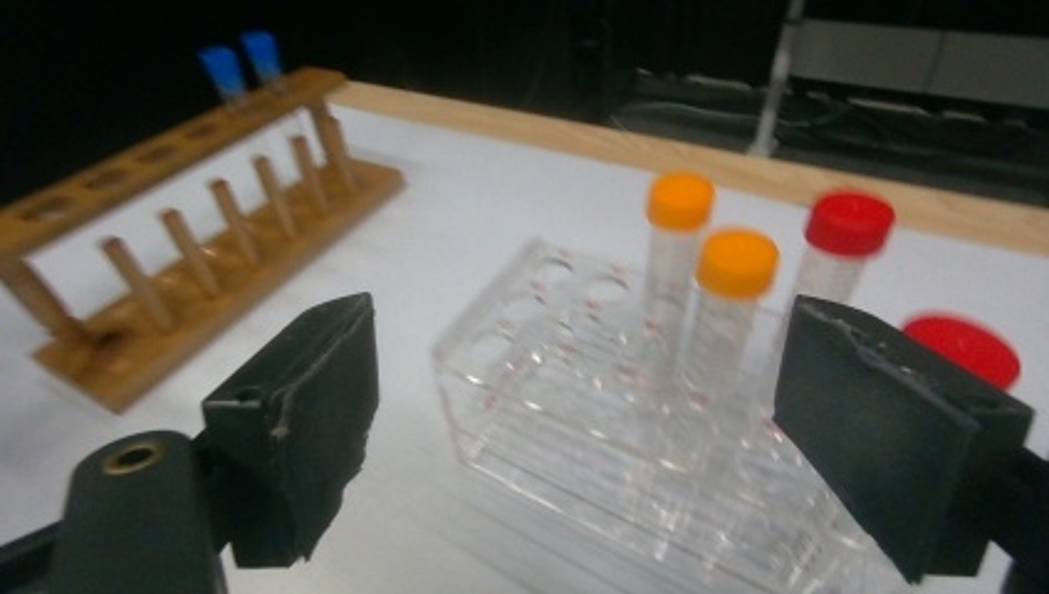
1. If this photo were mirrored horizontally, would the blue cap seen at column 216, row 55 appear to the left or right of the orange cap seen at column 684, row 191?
right
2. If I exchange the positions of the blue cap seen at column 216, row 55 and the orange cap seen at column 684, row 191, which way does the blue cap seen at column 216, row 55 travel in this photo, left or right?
right
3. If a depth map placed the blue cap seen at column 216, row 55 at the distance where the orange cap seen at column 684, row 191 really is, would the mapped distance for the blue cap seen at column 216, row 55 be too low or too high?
too low
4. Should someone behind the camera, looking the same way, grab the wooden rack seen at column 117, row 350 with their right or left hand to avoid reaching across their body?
left
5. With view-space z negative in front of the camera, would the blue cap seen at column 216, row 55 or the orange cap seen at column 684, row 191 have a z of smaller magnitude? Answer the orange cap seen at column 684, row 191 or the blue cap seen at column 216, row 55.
the orange cap
